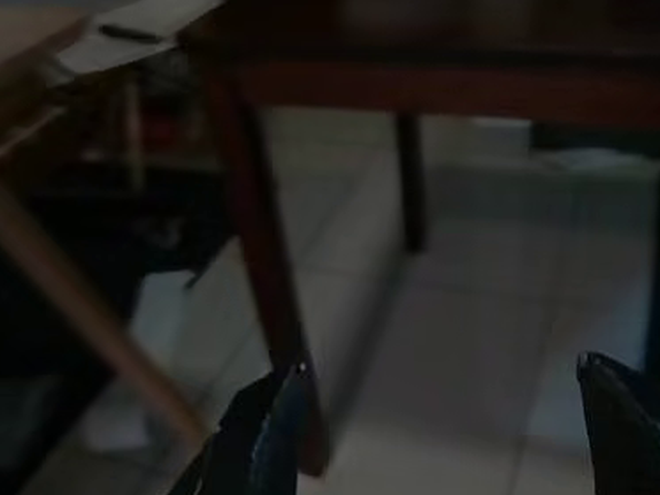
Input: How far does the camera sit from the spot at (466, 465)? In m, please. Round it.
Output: Roughly 0.98 m.
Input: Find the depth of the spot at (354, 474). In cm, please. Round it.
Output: Roughly 99 cm.
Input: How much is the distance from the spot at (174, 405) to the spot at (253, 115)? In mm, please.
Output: Roughly 376 mm.
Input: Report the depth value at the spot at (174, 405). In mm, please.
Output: Roughly 881 mm.
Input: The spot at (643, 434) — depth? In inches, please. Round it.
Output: Roughly 3 in.
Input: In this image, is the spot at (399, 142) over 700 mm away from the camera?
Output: Yes.
